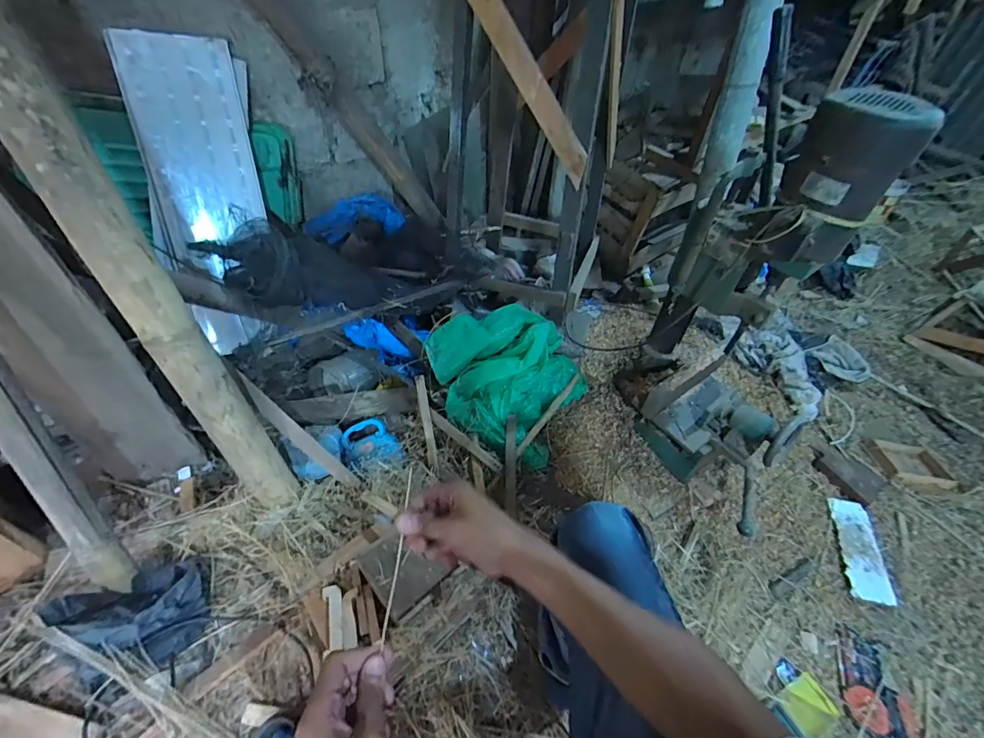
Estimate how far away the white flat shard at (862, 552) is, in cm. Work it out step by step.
Endpoints: (841, 499), (877, 604)
Real span ≈ 24.7 cm
Span in pixels = √((877 − 841)² + (604 − 499)²) = 111 px
Focal length ≈ 430 px
Depth = focal length × real span ÷ span in pixels = 430 × 24.7 ÷ 111 = 95.7 cm
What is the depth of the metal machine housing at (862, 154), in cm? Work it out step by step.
Endpoints: (889, 90), (837, 218)
Real span ≈ 18.9 cm
Span in pixels = √((889 − 837)² + (218 − 90)²) = 138 px
Depth = focal length × real span ÷ span in pixels = 430 × 18.9 ÷ 138 = 58.9 cm
